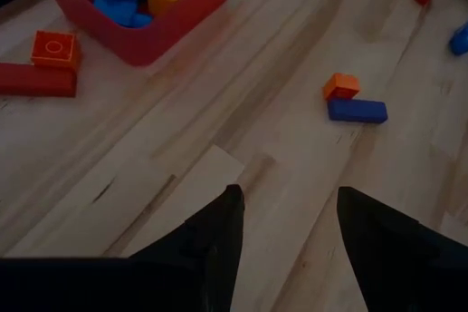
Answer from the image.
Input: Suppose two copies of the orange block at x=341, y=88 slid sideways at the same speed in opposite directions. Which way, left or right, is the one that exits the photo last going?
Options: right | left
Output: left
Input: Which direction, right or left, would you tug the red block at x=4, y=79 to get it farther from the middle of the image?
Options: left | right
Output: left
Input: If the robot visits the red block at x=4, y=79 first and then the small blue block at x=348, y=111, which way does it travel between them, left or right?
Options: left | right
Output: right
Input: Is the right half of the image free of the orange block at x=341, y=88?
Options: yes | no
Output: no
